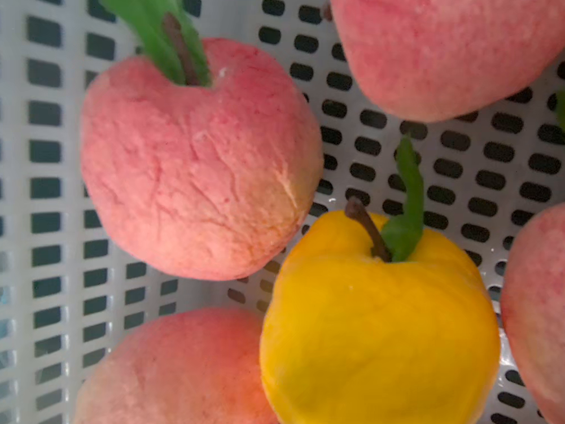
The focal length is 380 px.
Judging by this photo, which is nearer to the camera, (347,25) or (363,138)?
(347,25)

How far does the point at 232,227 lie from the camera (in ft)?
0.362

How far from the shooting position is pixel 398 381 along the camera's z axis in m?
0.078

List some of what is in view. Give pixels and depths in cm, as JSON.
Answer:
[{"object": "small yellow peach", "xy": [379, 349], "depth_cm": 8.0}]

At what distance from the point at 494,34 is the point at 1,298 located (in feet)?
0.503

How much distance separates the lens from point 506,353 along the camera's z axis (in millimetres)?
130

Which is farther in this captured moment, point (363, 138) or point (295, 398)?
point (363, 138)

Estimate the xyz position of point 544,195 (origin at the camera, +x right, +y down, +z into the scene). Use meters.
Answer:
(0.094, -0.006, 0.120)

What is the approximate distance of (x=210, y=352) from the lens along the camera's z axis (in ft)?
0.443

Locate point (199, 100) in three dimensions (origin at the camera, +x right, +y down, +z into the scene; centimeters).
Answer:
(-1.9, -2.6, 10.8)

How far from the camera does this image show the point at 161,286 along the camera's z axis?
177 mm

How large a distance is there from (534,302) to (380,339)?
36 mm

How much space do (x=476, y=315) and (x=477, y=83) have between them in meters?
0.051

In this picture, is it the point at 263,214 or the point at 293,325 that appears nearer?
the point at 293,325

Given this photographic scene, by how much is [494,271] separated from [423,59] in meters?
0.089

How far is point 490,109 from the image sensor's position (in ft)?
0.412

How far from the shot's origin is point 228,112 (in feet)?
0.347

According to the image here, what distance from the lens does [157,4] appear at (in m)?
0.122
